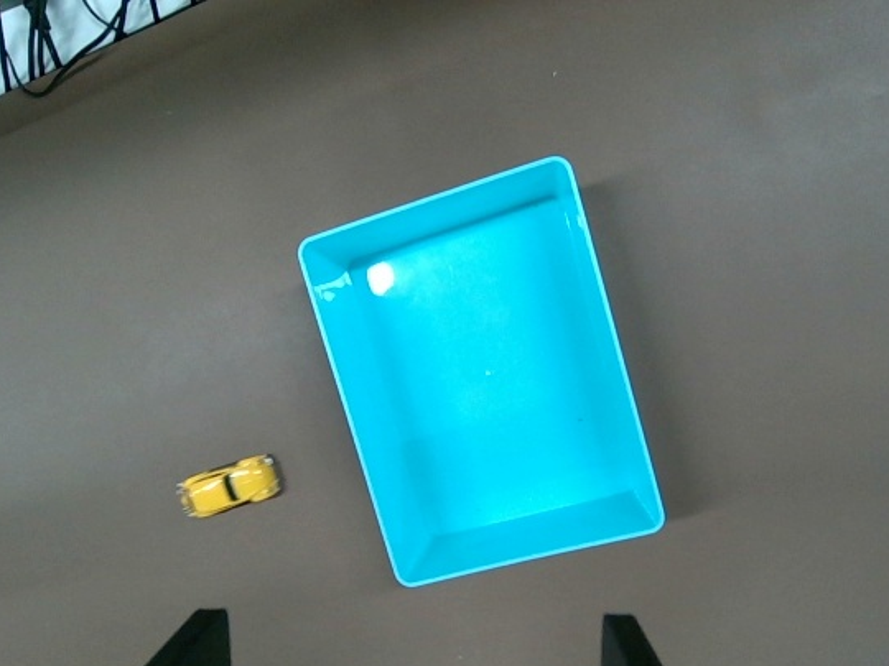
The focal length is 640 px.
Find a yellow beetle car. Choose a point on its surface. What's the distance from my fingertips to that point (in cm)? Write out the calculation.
Where the fingertips would meet: at (421, 628), depth ≈ 16.4 cm
Yellow beetle car: at (249, 481), depth ≈ 65.6 cm
Ahead = object depth − fingertip depth = 65.6 − 16.4 = 49.2 cm
Right of the fingertips ≈ -21.0 cm
Down from the fingertips ≈ 2.7 cm
Straight-line distance = √(ahead² + right² + down²) = √(49.2² + (-21.0)² + 2.7²) = 53.6 cm
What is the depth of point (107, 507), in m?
0.709
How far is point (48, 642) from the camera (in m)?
0.740
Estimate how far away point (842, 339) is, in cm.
57.9
